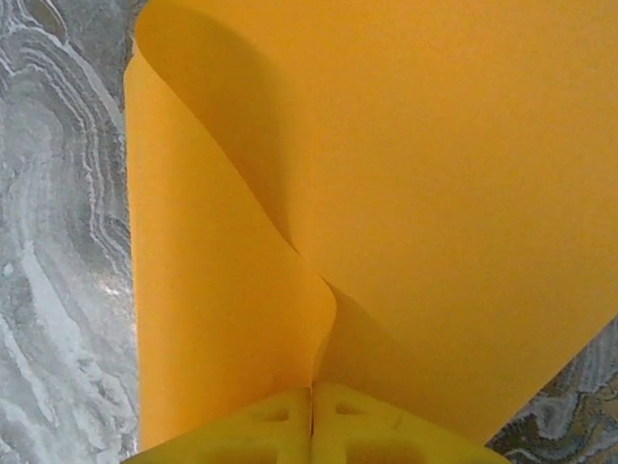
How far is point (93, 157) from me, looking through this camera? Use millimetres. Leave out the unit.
108
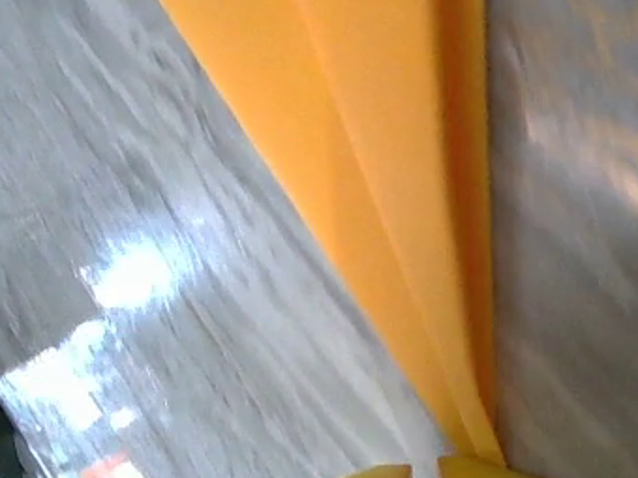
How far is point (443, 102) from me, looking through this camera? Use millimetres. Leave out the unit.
70
